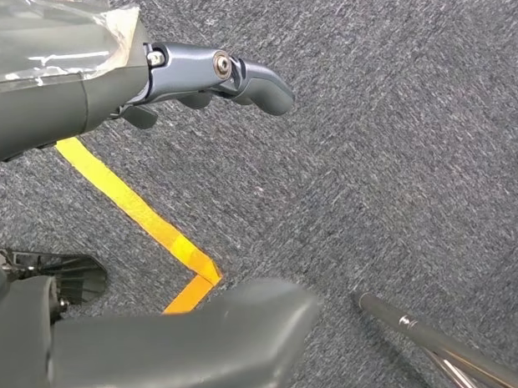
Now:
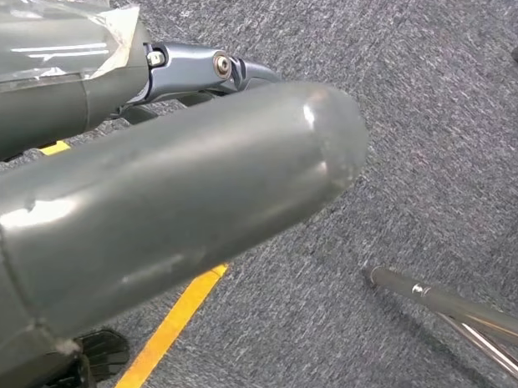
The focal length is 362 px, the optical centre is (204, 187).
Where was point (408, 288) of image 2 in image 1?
[393, 317]
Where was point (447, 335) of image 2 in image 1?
[423, 364]
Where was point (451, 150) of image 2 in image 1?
[450, 187]
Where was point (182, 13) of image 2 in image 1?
[207, 21]
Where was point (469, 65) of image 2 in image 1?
[478, 107]
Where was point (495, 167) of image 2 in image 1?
[488, 208]
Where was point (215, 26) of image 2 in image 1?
[238, 38]
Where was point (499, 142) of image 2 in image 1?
[495, 184]
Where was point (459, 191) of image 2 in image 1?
[452, 227]
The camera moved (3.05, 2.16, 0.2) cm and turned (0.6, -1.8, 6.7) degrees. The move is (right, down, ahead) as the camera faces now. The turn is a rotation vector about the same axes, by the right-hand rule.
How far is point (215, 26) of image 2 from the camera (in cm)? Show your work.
In image 1: (238, 38)
Lens distortion: small
Corrected for the turn = (238, 38) rotated by (-0.6, 1.8, -6.7) degrees = (232, 38)
Shift in x = 232 − 215 = 17 px
Pixels from centre = 232 − 204 = 28 px
Depth = (focal length × move right − pixels from centre × move ahead) / shift = (362 × 3.05 − 28 × 0.2) / 17 = (1104.1 − 5.6) / 17 = 1098.5 / 17 = 64.6 cm
